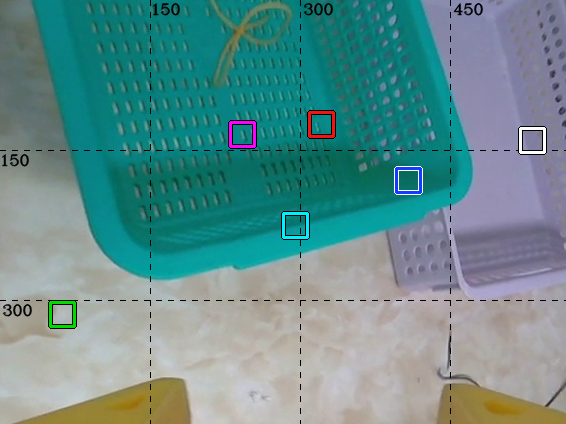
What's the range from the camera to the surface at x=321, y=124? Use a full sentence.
From where the picture was taken, the surface at x=321, y=124 is about 41.9 cm away.
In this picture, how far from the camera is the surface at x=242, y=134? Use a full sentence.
The picture puts the surface at x=242, y=134 at a depth of 38.5 cm.
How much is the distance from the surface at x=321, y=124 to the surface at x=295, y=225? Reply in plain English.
Straight-line distance, the surface at x=321, y=124 to the surface at x=295, y=225: 17.2 cm.
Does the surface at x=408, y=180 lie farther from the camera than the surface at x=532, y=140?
No
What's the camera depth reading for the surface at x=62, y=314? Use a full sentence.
The surface at x=62, y=314 appears at a camera distance of 30.0 cm.
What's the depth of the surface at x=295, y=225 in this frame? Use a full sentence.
Seen from the camera, the surface at x=295, y=225 lies at a depth of 27.1 cm.
